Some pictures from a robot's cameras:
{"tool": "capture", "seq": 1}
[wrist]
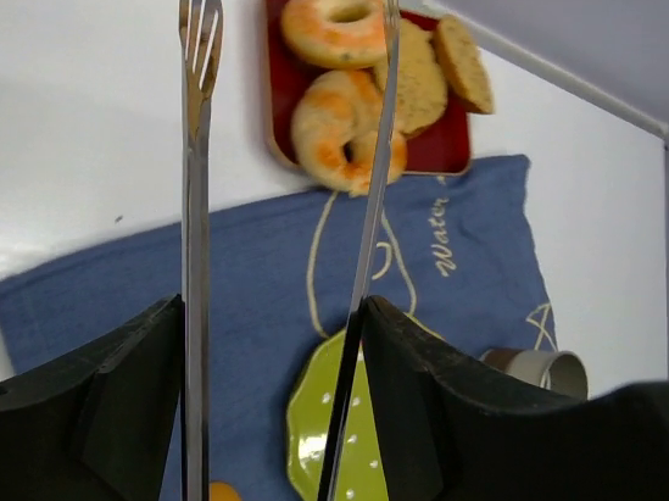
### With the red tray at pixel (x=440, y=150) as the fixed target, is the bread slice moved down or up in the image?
down

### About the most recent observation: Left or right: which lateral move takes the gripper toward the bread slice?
right

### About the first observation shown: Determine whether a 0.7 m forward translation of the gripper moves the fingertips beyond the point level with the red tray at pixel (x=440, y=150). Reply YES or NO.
YES

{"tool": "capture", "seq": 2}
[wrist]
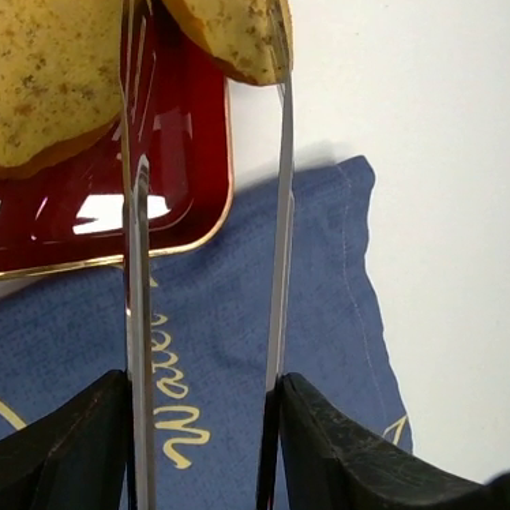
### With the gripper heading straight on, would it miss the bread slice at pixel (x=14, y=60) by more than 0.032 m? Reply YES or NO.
YES

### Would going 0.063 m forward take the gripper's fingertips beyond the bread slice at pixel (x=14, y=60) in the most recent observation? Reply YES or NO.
NO

